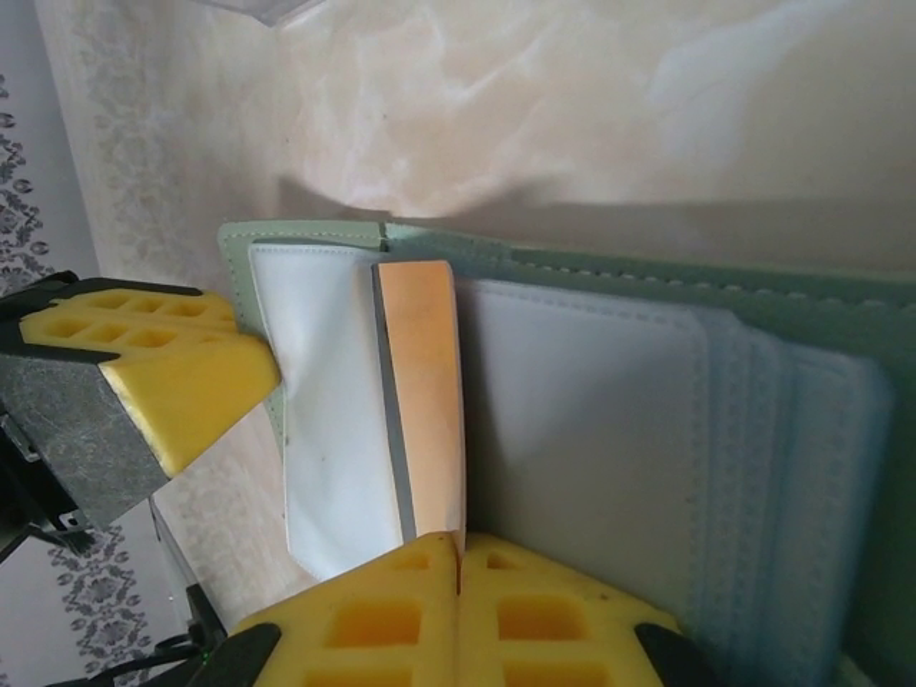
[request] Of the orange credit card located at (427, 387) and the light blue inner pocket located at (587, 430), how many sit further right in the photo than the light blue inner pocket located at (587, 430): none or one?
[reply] none
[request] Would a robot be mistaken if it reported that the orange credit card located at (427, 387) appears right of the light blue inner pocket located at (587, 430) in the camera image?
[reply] yes
